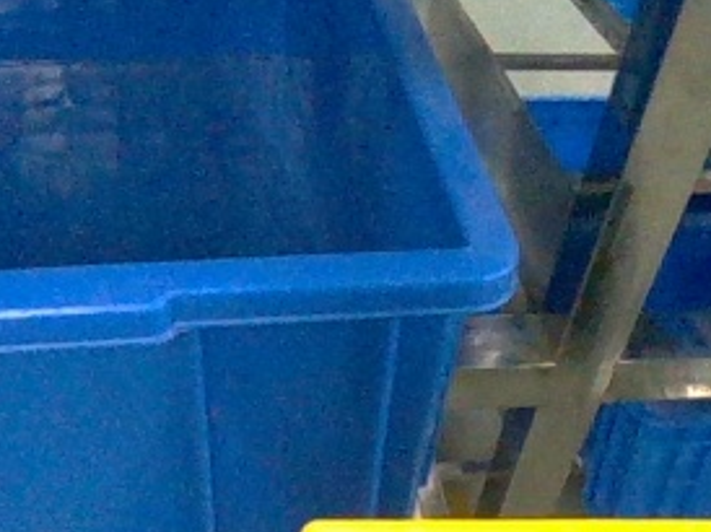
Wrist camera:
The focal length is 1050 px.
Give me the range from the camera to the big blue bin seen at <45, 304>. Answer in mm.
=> 317 millimeters.
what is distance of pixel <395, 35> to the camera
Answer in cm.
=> 48.0 centimeters.
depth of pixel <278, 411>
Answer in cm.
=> 36.9 centimeters.
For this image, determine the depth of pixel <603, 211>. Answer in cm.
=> 50.8 centimeters.
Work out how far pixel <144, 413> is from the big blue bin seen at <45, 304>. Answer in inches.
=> 2.3 inches.
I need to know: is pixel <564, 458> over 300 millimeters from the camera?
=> Yes.
